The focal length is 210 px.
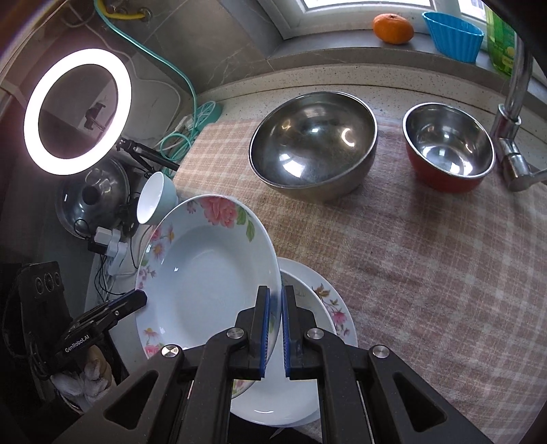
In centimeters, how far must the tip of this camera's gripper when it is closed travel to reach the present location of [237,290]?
4.6

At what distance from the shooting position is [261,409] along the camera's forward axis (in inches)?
7.12

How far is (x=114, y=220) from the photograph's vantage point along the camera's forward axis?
0.598 meters

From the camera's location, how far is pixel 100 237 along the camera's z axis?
0.482 metres

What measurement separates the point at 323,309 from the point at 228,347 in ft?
0.387

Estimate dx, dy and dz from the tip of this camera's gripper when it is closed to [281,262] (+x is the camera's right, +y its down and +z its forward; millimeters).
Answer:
(6, -10, 94)

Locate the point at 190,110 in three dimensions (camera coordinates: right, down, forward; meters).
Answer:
(-0.288, -0.434, 0.585)

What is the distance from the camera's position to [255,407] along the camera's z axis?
0.184 meters

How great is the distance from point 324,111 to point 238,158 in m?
0.181

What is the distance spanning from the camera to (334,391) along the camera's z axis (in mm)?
48

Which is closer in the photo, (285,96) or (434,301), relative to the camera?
(434,301)

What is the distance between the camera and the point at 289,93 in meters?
0.398

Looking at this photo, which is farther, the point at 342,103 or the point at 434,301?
the point at 342,103

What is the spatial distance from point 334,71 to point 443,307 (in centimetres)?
42.9

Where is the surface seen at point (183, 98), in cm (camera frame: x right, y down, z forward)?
(-30.6, -46.6, 54.7)

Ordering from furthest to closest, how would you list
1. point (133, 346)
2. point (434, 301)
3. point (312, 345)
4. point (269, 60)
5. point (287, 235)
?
point (133, 346)
point (269, 60)
point (287, 235)
point (434, 301)
point (312, 345)

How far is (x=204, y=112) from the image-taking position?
1.636 ft

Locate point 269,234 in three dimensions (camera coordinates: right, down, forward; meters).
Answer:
(-0.006, -0.004, 0.273)

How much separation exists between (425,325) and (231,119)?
0.560m

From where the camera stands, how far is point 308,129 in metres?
0.242

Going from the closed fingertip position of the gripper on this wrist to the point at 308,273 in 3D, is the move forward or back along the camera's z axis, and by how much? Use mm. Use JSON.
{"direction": "forward", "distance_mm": 77}

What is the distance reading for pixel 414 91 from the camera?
0.832 feet

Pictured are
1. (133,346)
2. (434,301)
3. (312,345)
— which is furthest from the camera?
(133,346)

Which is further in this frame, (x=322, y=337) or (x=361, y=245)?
(x=361, y=245)

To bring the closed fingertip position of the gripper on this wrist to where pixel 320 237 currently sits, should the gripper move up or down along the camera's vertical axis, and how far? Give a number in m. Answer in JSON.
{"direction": "up", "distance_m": 0.036}

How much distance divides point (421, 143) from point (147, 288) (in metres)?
0.352

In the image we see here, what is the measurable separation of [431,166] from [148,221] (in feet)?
1.430
